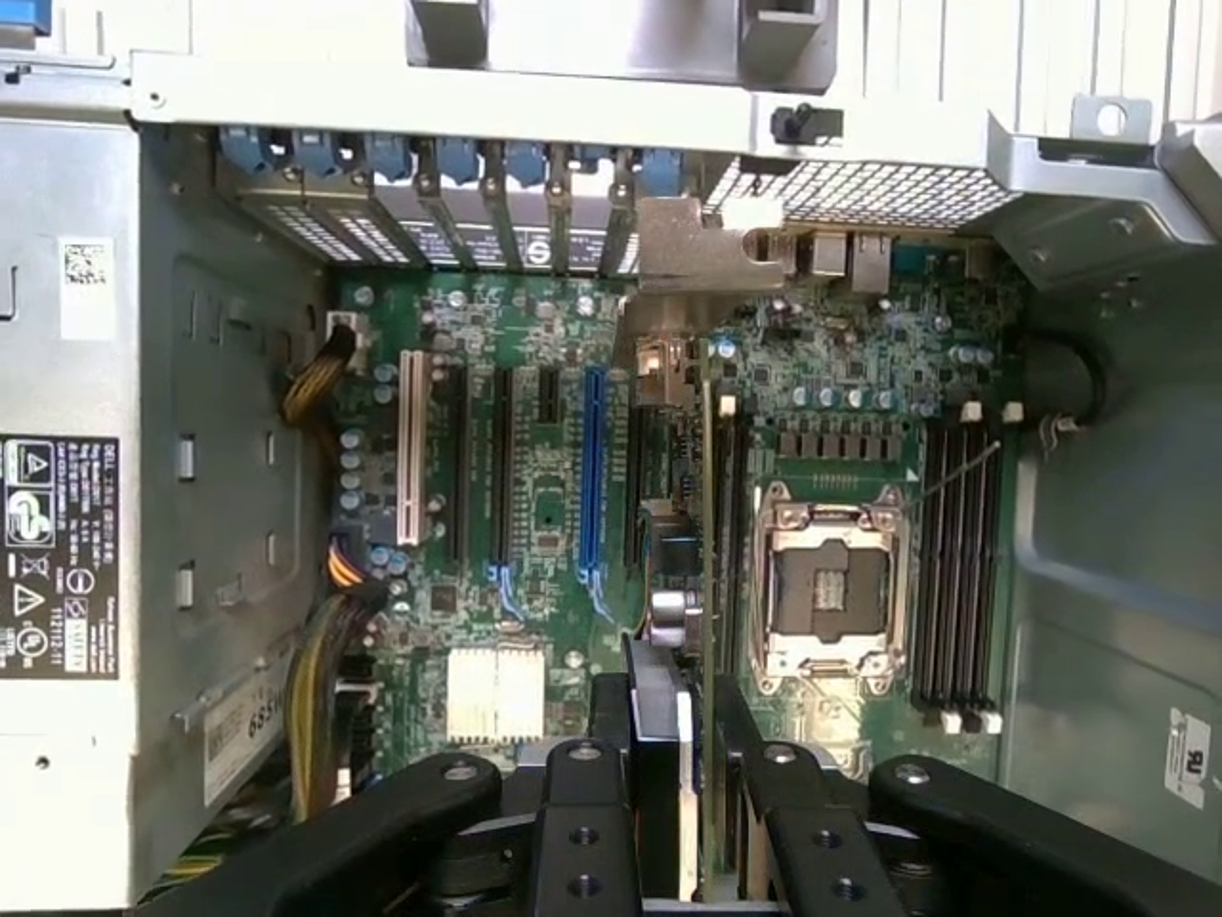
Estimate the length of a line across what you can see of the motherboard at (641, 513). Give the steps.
Actual size ~ 32.1 cm
Edge pixels: (332, 518), (1010, 508)
Apparent size = sqrt((1010 - 332)**2 + (518 - 508)**2) = 678 px
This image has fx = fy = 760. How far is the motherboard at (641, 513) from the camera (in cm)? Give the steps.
Depth = focal length * actual size / apparent size = 760 * 32.1 / 678 = 36.0 cm
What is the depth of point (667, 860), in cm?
12.9
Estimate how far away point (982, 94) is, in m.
0.37
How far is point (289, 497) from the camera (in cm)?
30.3
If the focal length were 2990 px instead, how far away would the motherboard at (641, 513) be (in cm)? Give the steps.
Depth = focal length * actual size / apparent size = 2990 * 32.1 / 678 = 141.6 cm
